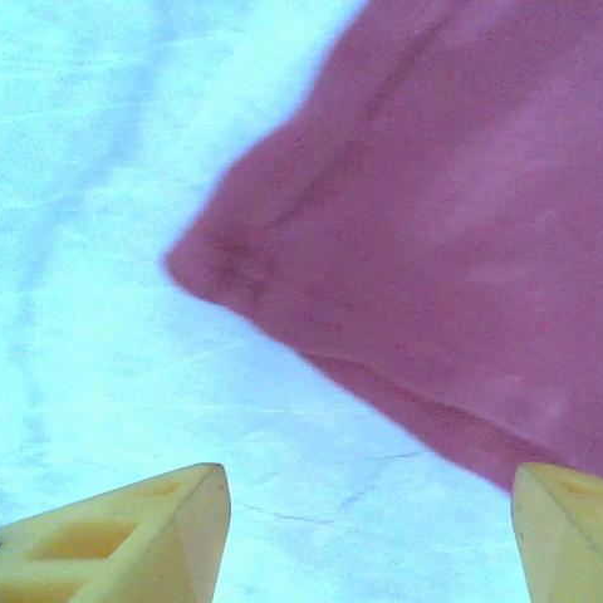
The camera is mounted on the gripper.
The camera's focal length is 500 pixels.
[request] how far till the fingertips are even with the red cloth near 506,225
[reply] 5.5 centimeters
[request] To get the tool pointing straight at the red cloth near 506,225, which way do I go and by how much?
[reply] Right: 3.5 centimeters and up: 3.5 centimeters
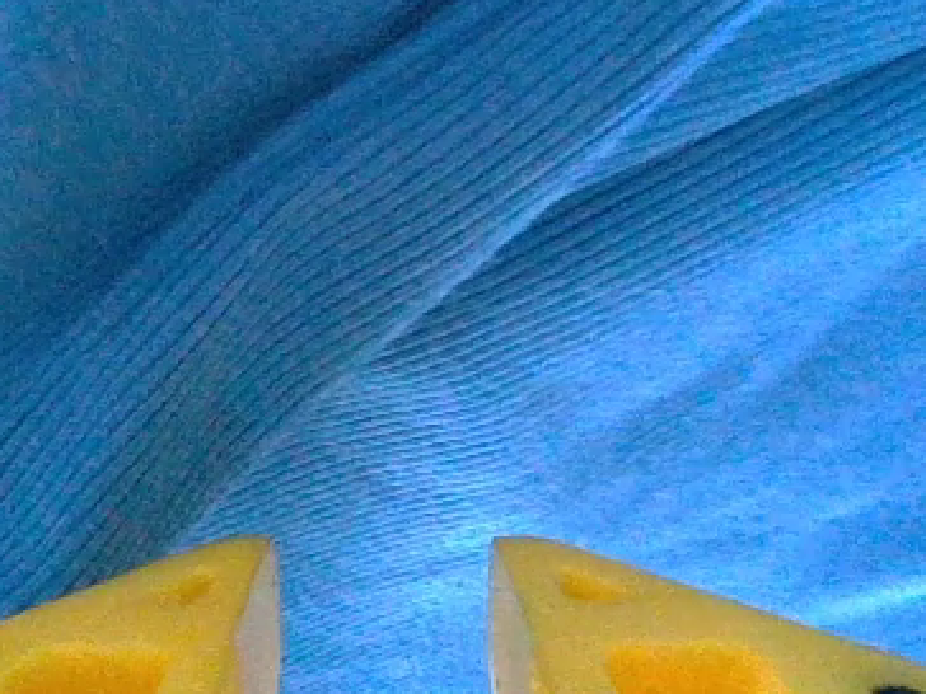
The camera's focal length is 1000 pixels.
[request] how far till the fingertips are even with the blue cloth near 377,82
[reply] 2.0 centimeters
[request] To get the tool pointing straight at the blue cloth near 377,82, which way do I go and by how much?
[reply] Left: 0.1 centimeters and up: 4.3 centimeters
